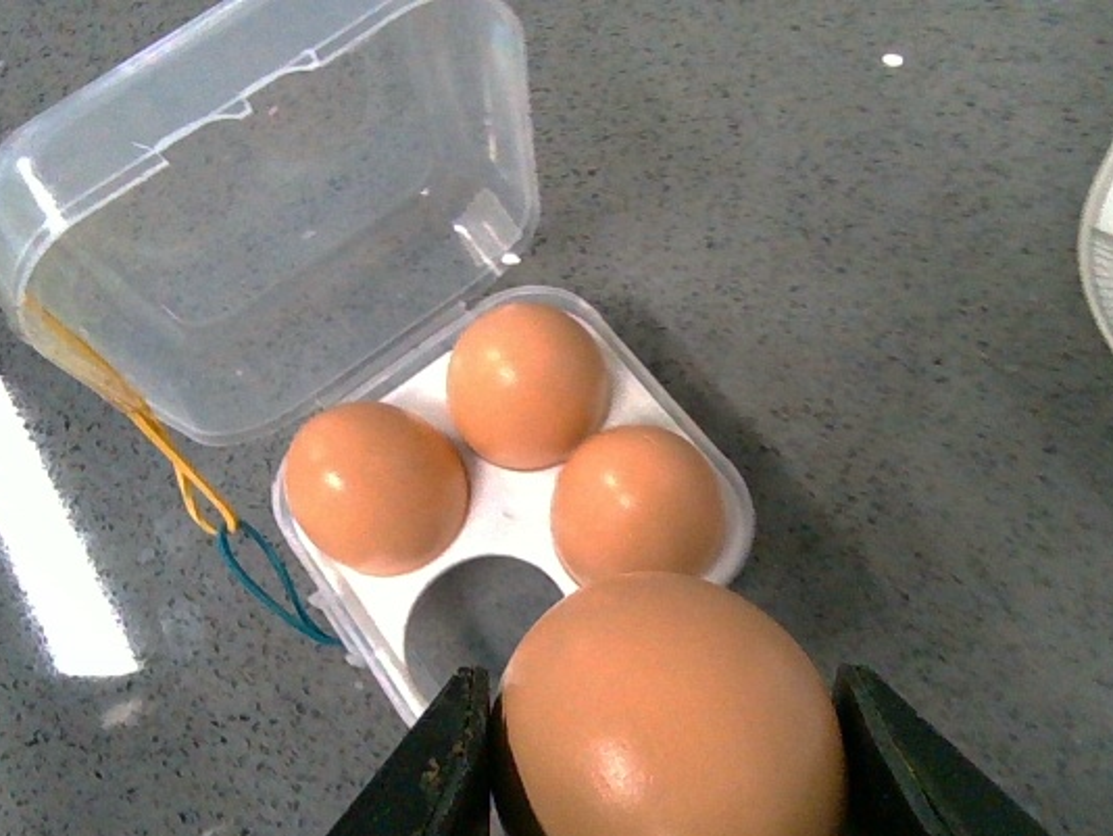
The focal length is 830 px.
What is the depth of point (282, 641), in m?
0.24
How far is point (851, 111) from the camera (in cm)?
27.3
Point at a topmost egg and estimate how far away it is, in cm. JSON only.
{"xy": [526, 380], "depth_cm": 19.8}
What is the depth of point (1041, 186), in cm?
25.4
